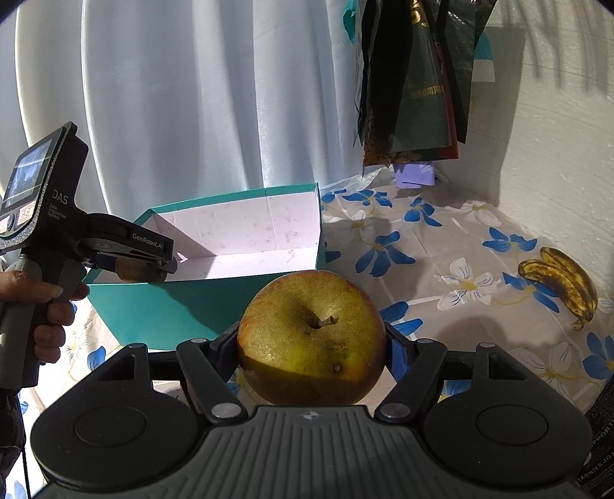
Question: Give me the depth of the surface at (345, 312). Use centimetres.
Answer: 10.8 cm

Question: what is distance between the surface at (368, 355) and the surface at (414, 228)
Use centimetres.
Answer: 40.6 cm

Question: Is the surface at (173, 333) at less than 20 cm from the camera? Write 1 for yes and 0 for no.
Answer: 0

